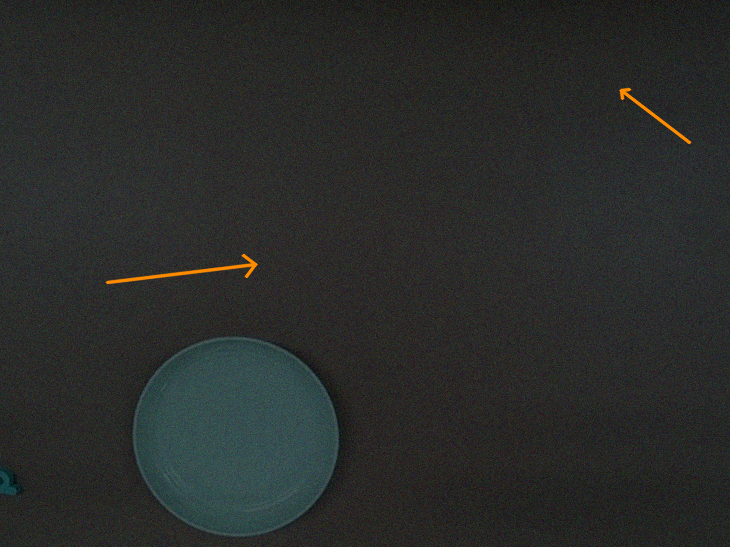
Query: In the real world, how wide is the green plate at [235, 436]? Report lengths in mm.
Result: 201 millimetres.
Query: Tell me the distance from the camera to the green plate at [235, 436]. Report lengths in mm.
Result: 573 millimetres.
